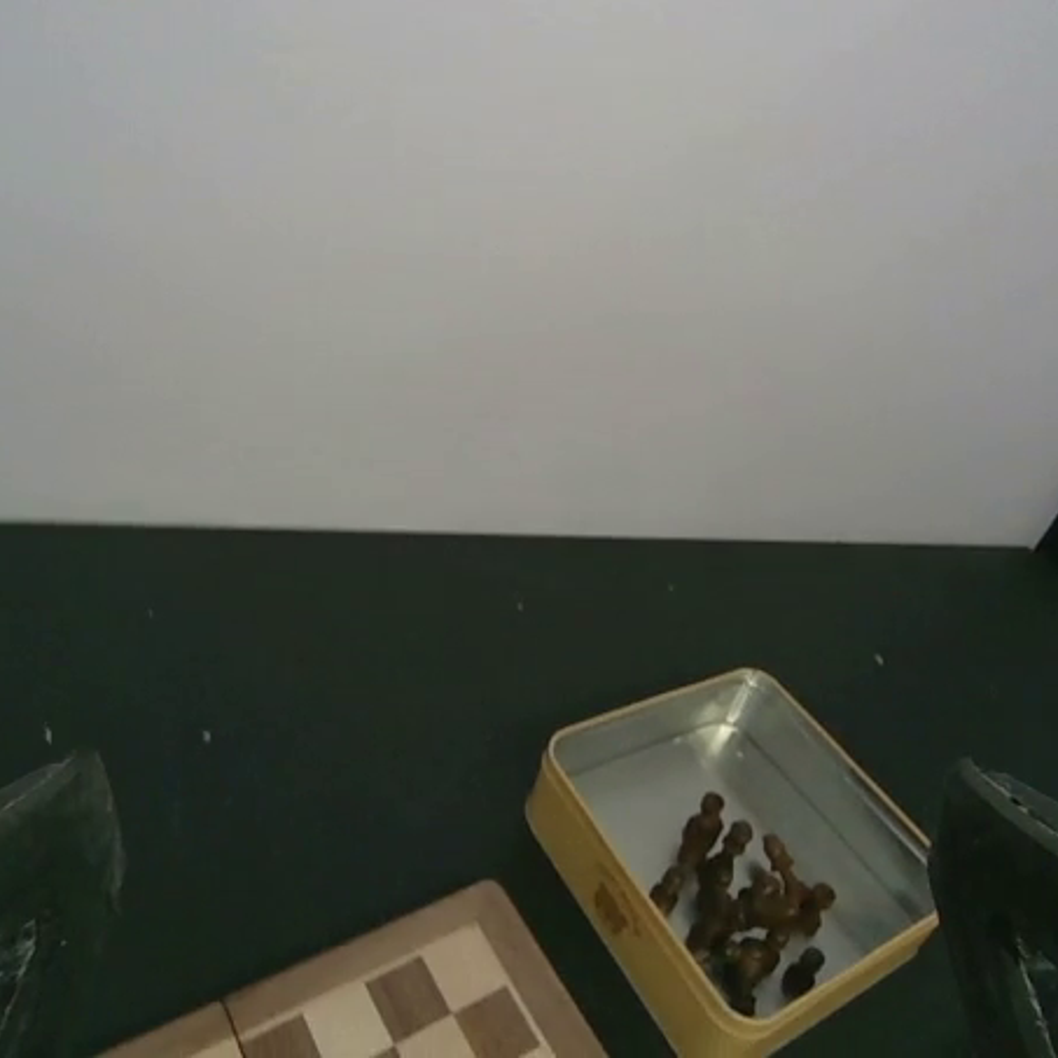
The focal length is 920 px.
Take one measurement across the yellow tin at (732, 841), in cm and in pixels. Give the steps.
Real size ≈ 19.1 cm
Edge pixels: (642, 702), (840, 1006)
Apparent size = sqrt((840 - 642)^2 + (1006 - 702)^2) = 363 px
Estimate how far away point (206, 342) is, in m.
0.63
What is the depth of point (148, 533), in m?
0.67
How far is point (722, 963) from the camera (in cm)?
47.5
